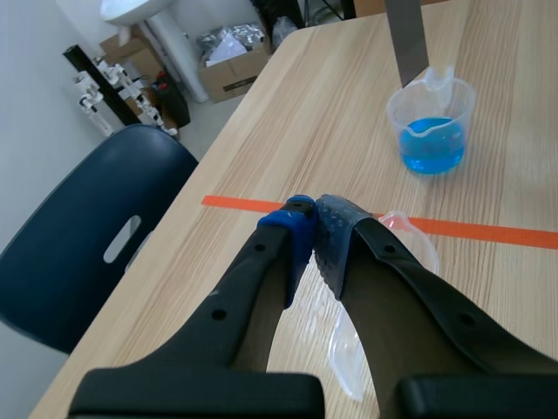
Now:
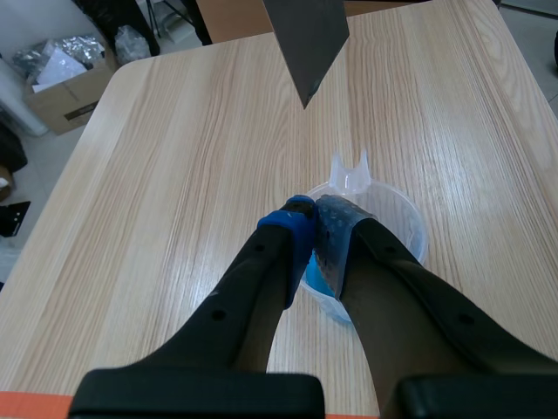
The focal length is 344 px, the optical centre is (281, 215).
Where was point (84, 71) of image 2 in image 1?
[244, 52]
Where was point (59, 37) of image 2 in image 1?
[232, 24]
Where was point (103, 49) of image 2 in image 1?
[262, 35]
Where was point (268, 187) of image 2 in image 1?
[384, 106]
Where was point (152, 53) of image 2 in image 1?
hidden
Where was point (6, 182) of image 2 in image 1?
[175, 132]
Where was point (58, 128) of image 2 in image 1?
[216, 98]
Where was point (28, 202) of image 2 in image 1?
[186, 150]
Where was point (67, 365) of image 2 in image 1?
[243, 187]
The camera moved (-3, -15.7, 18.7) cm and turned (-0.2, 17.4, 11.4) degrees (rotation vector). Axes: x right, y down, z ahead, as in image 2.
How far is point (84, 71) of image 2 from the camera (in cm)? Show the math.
Same point in image 1: (244, 52)
Lens distortion: small
Without the rotation = (244, 52) rotated by (0.2, -17.4, -11.4) degrees = (95, 57)
Shift in y = 57 - 71 = -14 px
Pixels from centre = 57 - 215 = -158 px
Depth = (focal length * move down - pixels from centre * move ahead) / shift = (344 * (-15.7) - (-158) * 18.7) / (-14) = (-5400.8 - (-2954.6)) / (-14) = -2446.2 / (-14) = 174.7 cm
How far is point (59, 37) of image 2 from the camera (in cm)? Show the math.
Same point in image 1: (232, 24)
Lens distortion: small
Without the rotation = (232, 24) rotated by (0.2, -17.4, -11.4) degrees = (74, 26)
Shift in x = 74 - 59 = 15 px
Pixels from centre = 74 - 281 = -207 px
Depth = (focal length * move right - pixels from centre * move ahead) / shift = (344 * (-3) - (-207) * 18.7) / 15 = (-1032 - (-3870.9)) / 15 = 2838.9 / 15 = 189.3 cm
